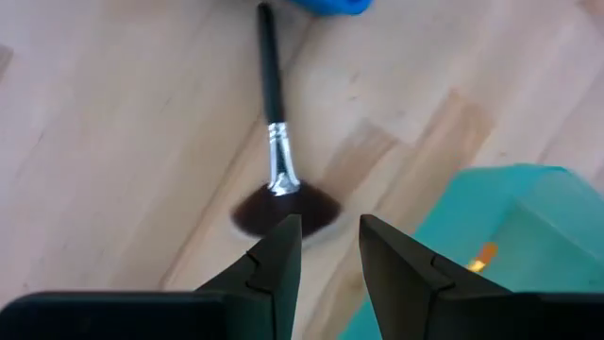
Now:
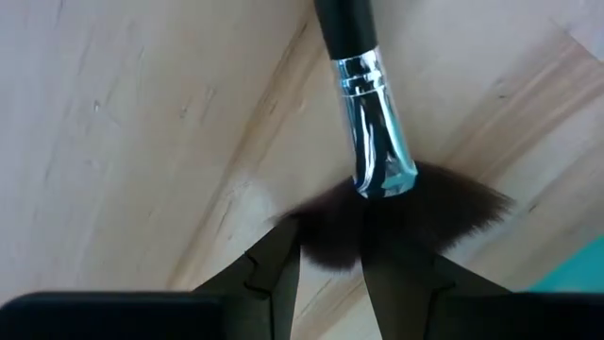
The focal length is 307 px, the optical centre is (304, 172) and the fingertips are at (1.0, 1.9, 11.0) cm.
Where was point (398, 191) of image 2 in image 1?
[287, 191]
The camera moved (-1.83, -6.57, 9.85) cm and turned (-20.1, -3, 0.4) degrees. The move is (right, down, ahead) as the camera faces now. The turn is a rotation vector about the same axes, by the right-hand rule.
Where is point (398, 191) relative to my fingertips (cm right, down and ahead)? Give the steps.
In image 1: (287, 191)
Lens distortion: small
Corrected for the turn = (287, 191) rotated by (20.1, 3, -0.4) degrees = (303, 81)
Disparity in y = 81 - 191 = -110 px
Pixels from centre = 81 - 172 = -91 px
Depth = (focal length * move down - pixels from centre * move ahead) / disparity = (307 * (-6.57) - (-91) * 9.85) / (-110) = (-2016.99 - (-896.35)) / (-110) = -1120.64 / (-110) = 10.2 cm
Right of the camera = (x - centre x) * depth / focal length = (398 - 304) * 10.2 / 307 = 3.1 cm
Down from the camera = (y - centre y) * depth / focal length = (191 - 172) * 10.2 / 307 = 0.6 cm
From the fingertips = (right, down, depth) - fingertips = (3.1, 0.6, 10.2) - (1.0, 1.9, 11.0) = (2.1, -1.3, -0.8) cm
Between the fingers? maybe
